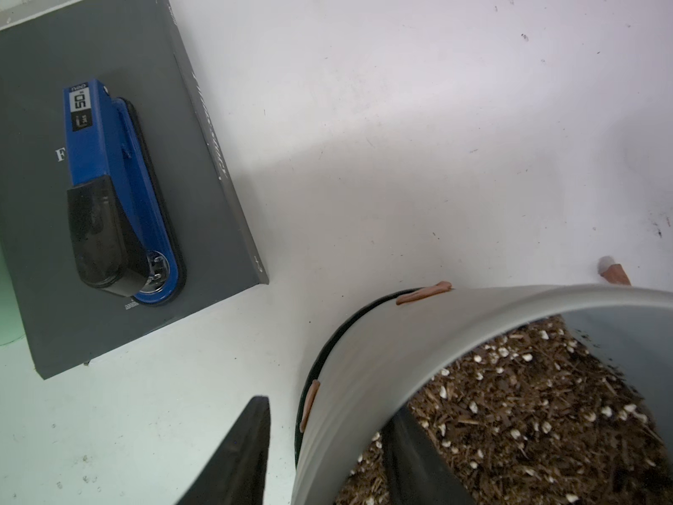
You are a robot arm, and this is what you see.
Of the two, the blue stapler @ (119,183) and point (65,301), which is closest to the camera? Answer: the blue stapler @ (119,183)
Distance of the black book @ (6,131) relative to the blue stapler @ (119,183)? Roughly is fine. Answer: 141 millimetres
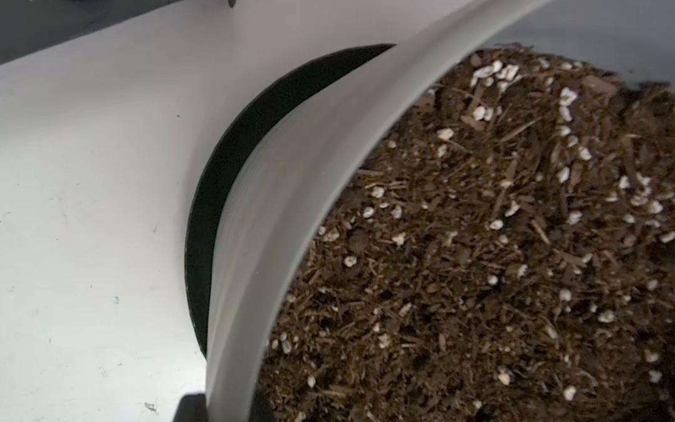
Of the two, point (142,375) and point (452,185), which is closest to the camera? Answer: point (452,185)
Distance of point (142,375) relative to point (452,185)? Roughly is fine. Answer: 196 millimetres
